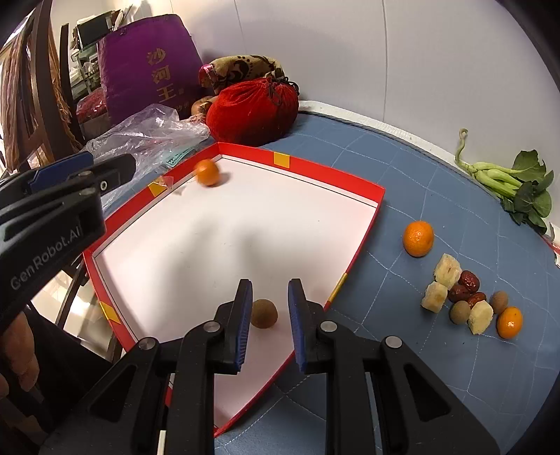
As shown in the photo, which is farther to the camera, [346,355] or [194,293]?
[194,293]

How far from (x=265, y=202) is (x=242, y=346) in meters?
0.18

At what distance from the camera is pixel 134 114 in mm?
356

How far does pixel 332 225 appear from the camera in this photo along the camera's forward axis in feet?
0.69

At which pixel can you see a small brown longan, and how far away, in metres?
(264, 313), 0.145 metres

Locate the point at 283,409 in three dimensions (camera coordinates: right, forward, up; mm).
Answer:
(10, 107, -121)

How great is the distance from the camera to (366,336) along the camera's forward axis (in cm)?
13.9

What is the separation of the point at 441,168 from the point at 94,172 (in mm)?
401

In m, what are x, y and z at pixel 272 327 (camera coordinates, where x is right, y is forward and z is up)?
(0.003, 0.149, -0.074)

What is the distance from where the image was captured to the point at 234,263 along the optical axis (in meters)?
0.19

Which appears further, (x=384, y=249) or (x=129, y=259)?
(x=129, y=259)

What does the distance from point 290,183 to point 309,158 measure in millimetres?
63

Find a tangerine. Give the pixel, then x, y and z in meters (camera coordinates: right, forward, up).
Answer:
[208,172], at (-0.080, 0.269, 0.075)

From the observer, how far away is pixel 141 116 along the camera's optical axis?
1.176ft

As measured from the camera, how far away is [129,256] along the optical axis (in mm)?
212

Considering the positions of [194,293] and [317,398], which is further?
[194,293]

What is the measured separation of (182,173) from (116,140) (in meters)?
0.19

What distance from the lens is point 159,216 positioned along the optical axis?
253 mm

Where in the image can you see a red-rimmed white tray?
(333, 168)

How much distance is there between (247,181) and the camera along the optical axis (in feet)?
0.91
